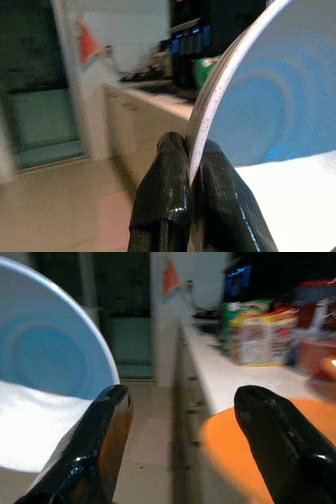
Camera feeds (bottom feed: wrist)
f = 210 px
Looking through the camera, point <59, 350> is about 18.8 centimetres away.
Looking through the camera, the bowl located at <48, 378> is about 20.4 centimetres away.
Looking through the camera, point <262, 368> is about 53.1 centimetres away.
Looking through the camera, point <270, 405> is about 7.4 centimetres away.
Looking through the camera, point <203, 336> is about 91.7 centimetres away.
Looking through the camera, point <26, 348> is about 19.5 centimetres away.
